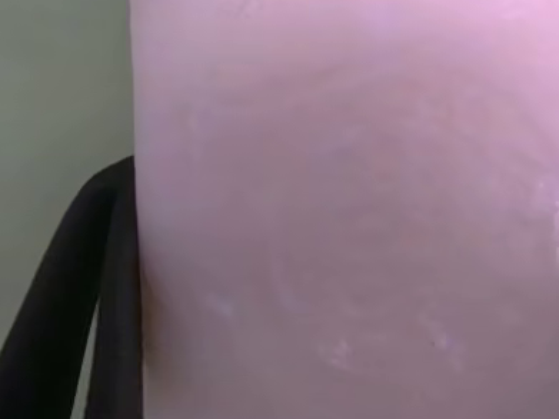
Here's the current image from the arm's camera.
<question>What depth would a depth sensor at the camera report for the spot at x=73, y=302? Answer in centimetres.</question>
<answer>From the lens, the spot at x=73, y=302 is about 10.8 cm away.</answer>
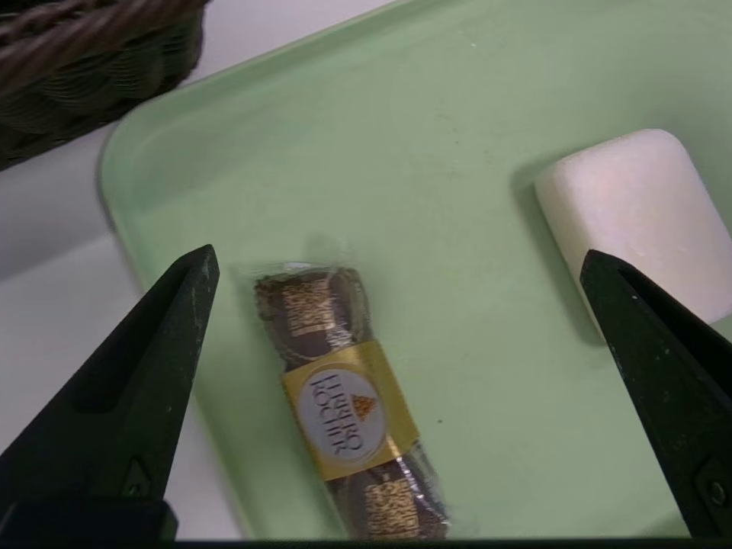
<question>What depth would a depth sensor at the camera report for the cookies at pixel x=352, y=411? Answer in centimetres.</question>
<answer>From the lens, the cookies at pixel x=352, y=411 is about 17.6 cm away.</answer>
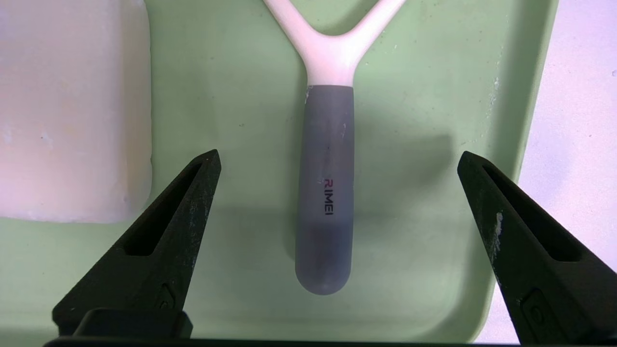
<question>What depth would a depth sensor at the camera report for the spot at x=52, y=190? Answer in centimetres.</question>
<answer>From the lens, the spot at x=52, y=190 is about 10.9 cm away.</answer>
